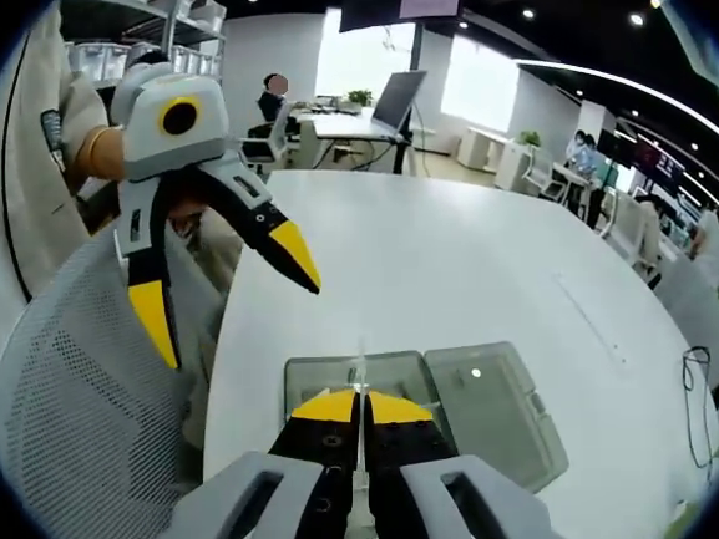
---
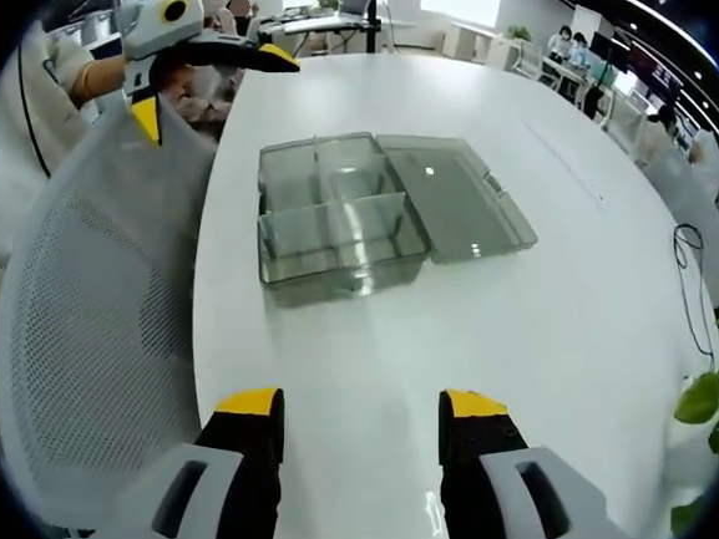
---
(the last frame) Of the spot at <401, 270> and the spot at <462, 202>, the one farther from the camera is the spot at <462, 202>.
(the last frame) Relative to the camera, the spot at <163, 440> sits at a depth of 0.117m.
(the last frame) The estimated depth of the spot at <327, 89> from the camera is 0.426m.
